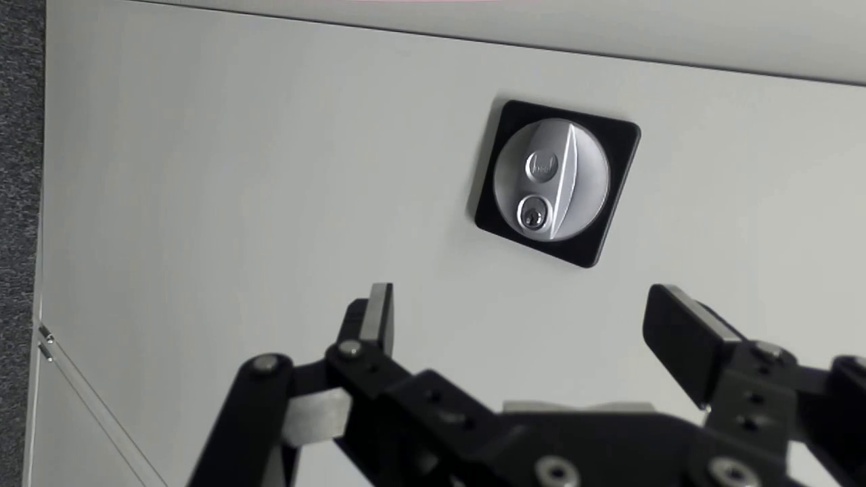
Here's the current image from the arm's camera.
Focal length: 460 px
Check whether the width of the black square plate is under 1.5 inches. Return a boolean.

false

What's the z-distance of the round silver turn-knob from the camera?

11.3 inches

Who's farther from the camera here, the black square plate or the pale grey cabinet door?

the pale grey cabinet door

